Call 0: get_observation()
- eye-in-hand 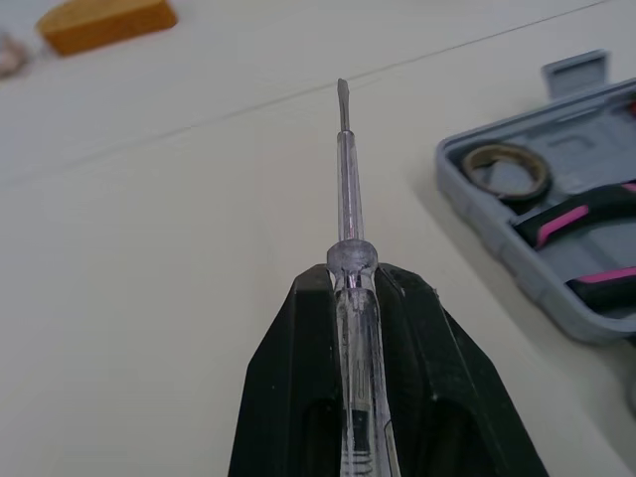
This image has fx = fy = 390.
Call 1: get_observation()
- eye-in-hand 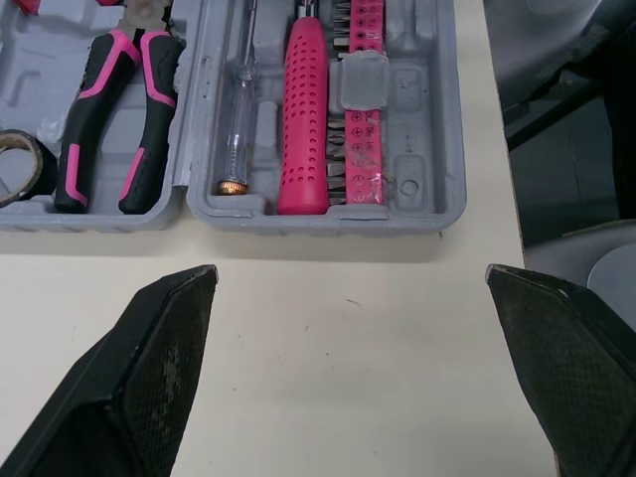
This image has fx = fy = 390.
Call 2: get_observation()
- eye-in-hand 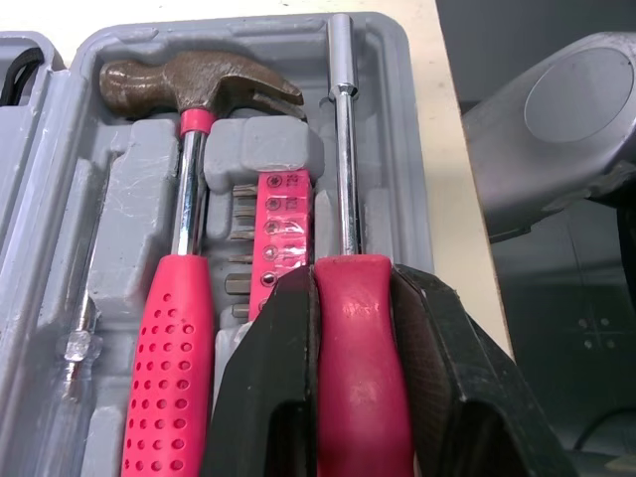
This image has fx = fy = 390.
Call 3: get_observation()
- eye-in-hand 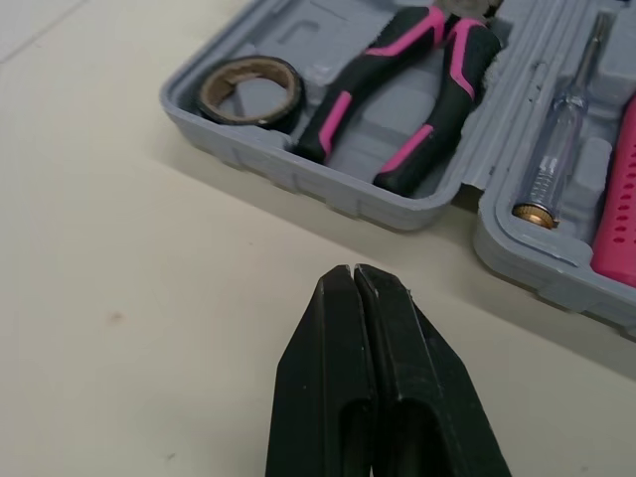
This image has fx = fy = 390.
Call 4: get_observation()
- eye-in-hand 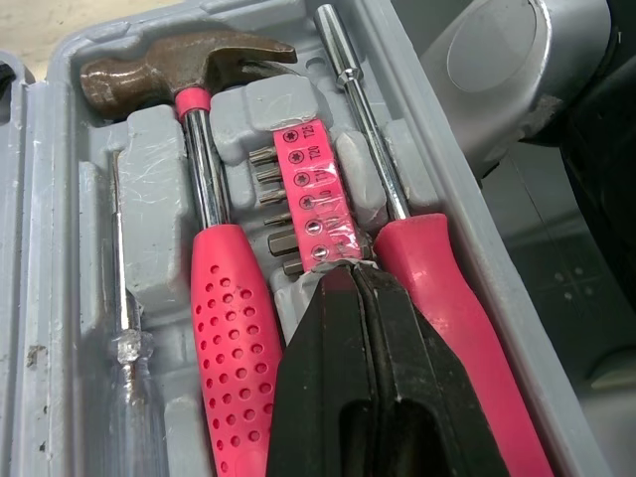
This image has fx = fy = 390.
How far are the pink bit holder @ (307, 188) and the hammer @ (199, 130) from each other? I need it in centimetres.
4.0 cm.
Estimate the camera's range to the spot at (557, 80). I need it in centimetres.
19.3 cm.
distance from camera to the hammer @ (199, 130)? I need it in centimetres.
11.5 cm.
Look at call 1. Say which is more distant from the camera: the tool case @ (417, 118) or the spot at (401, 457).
The tool case @ (417, 118).
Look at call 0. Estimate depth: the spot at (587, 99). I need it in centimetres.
21.6 cm.
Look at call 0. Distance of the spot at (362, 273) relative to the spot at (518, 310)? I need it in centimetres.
10.0 cm.
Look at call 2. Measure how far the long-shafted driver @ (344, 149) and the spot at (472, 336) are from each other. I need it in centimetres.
7.0 cm.
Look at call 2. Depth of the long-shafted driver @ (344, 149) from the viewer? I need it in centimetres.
11.7 cm.
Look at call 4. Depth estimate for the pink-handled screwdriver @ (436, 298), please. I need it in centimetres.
8.3 cm.
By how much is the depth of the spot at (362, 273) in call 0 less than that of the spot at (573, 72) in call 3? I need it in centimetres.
5.7 cm.
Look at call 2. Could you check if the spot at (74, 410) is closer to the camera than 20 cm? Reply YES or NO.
YES.
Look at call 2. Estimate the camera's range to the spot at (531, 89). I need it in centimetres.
23.4 cm.
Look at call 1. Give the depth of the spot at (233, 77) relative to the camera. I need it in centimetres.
19.4 cm.
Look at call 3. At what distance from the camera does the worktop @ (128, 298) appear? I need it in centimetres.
13.3 cm.
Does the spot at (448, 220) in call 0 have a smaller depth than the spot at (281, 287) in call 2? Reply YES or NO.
NO.
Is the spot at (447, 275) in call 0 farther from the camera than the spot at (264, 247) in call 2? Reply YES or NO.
YES.
